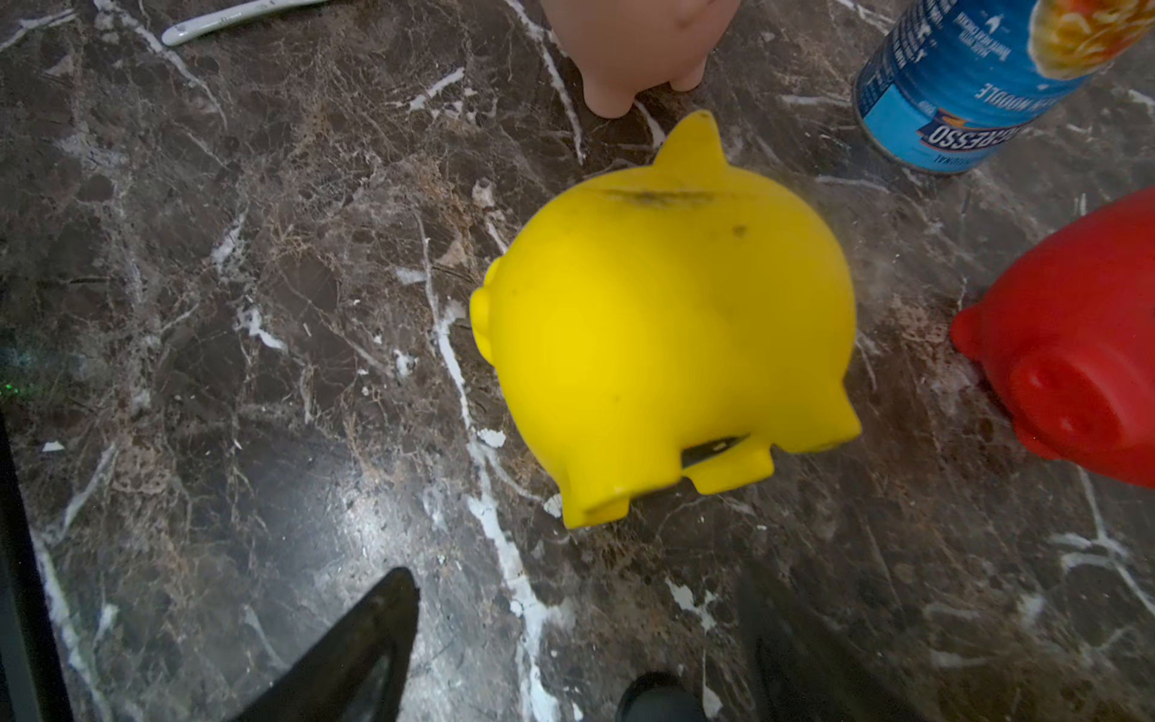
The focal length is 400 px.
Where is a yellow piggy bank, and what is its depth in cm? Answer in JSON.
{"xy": [663, 304], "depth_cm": 9.7}
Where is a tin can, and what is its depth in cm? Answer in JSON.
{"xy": [972, 66], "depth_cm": 18.1}
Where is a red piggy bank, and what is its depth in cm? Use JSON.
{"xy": [1041, 342], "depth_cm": 14.7}
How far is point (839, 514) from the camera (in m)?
0.179
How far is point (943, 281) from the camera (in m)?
0.211
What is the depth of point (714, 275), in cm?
9.8
